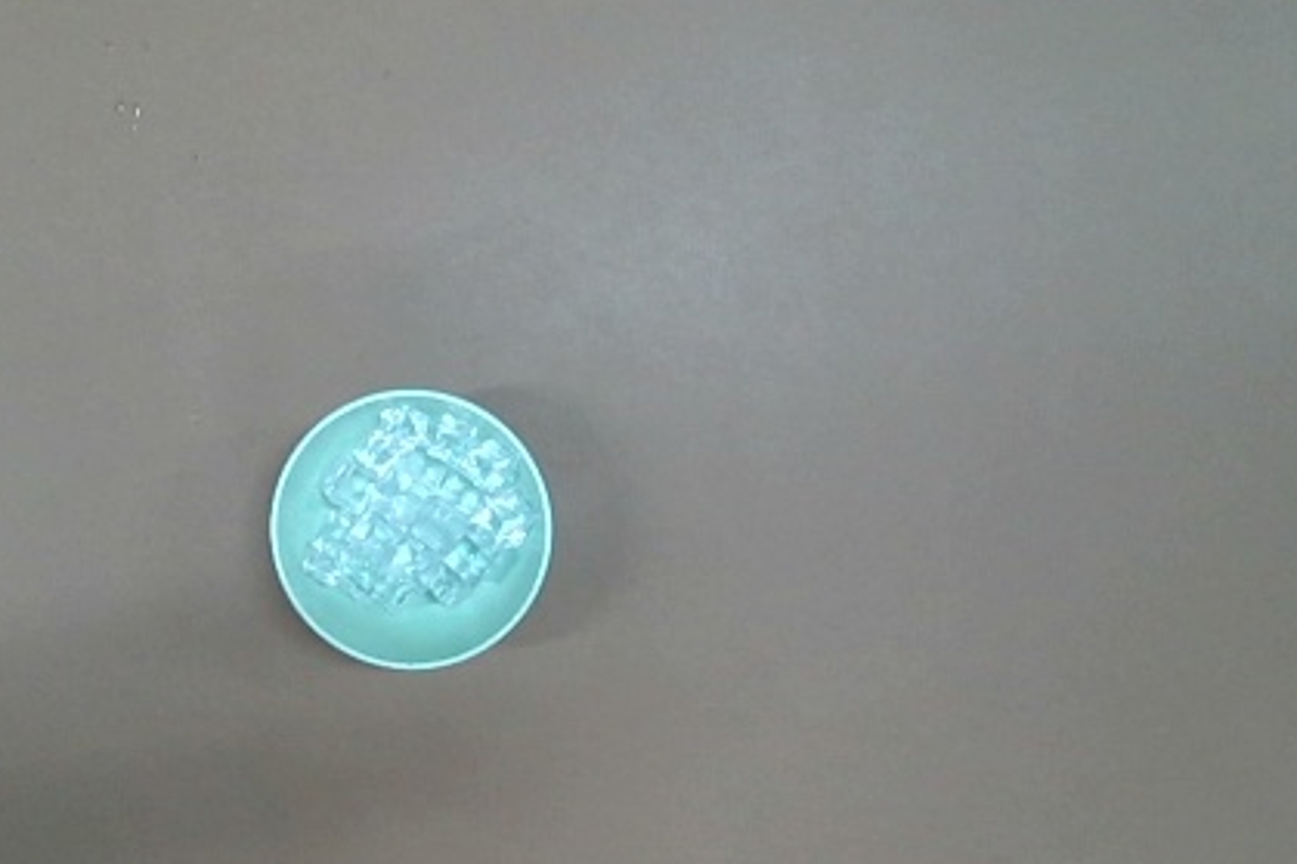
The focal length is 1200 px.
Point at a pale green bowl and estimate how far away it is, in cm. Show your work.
Location: (422, 636)
Edges: (270, 531), (549, 531)
Apparent size = 549 - 270 = 279 px
Real size: about 13.7 cm
Depth = focal length * real size / apparent size = 1200 * 13.7 / 279 = 58.9 cm
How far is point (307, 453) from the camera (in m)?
0.587
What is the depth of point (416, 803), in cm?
64.5
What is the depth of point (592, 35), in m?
0.592
